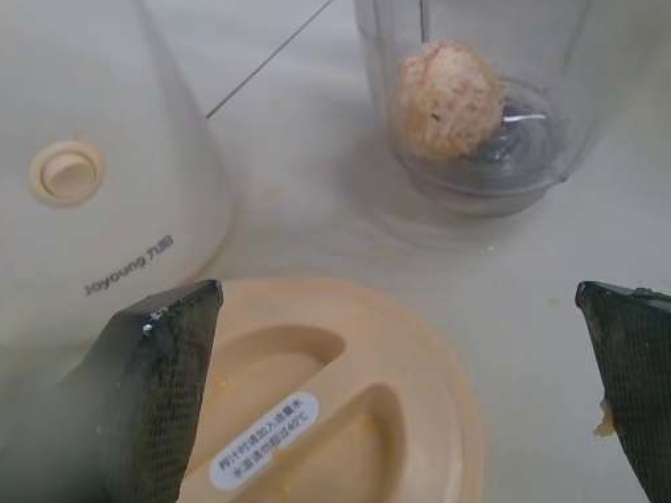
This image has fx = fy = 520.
Seen from the camera, point column 148, row 460 lies at a depth of 7 centimetres.
Of point column 370, row 429 and point column 143, row 193, the shallower in depth is point column 370, row 429.
For point column 312, row 103 versus point column 12, row 384, closer to the camera is point column 12, row 384.
As the crow flies, point column 312, row 103 to point column 148, row 460 is 26 centimetres.
Measured from the camera, point column 383, row 201 is 25 centimetres away.
The z-distance from the camera to point column 408, row 114 is 22 centimetres.
